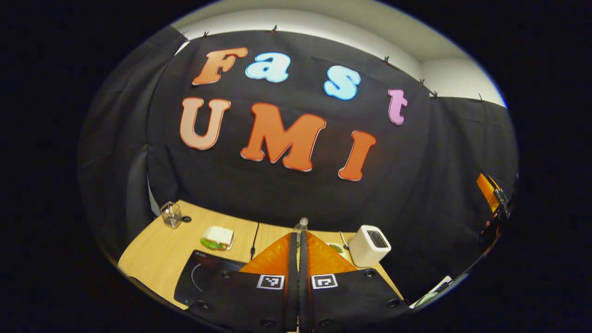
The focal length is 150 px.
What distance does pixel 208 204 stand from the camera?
0.756 metres

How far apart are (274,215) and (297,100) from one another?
2.296ft

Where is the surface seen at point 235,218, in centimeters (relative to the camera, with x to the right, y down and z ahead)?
(-33.1, 31.1, 73.4)

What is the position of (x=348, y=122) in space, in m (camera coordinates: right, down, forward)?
(0.273, -0.267, 0.682)

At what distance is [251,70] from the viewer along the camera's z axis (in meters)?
0.565

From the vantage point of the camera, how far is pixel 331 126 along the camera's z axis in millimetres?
679

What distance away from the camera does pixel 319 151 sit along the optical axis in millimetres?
711

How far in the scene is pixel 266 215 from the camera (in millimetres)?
799

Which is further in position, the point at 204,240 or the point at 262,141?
the point at 262,141

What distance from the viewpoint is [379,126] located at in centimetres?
70.6

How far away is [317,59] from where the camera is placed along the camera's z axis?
574 mm

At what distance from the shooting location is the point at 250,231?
0.657m

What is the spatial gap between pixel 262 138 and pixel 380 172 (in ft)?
2.286

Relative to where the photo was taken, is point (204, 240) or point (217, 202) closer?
point (204, 240)

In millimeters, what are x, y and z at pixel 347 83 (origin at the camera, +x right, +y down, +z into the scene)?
(276, -513, 622)

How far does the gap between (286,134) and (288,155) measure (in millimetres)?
113

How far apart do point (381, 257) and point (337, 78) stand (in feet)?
3.251

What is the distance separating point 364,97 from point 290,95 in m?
0.400

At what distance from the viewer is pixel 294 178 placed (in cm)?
74.1

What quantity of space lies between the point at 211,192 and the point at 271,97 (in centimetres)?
65.5
